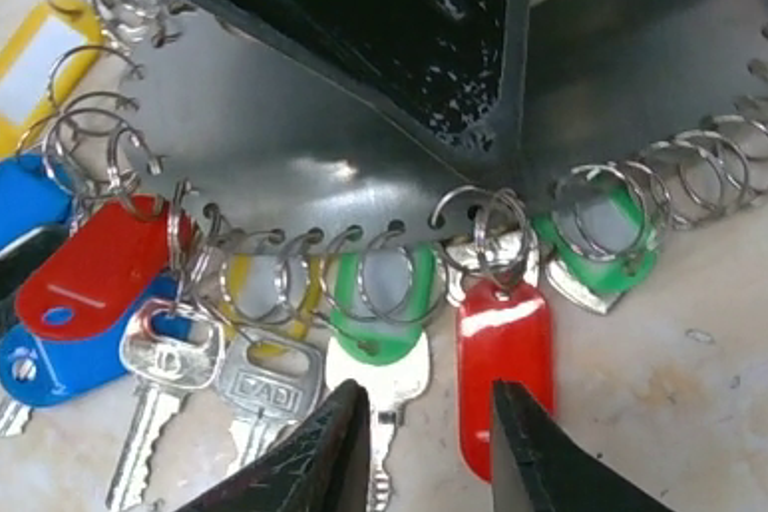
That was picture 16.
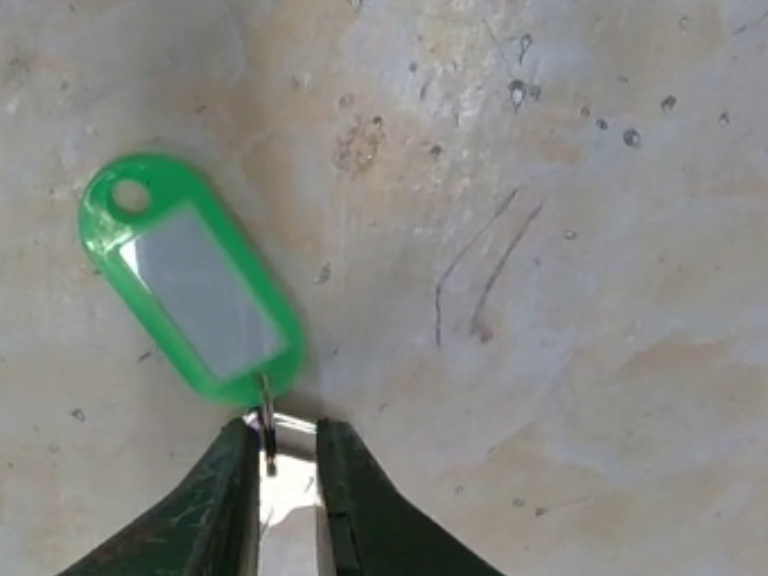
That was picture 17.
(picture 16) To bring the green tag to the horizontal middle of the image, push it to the left.
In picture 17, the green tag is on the left.
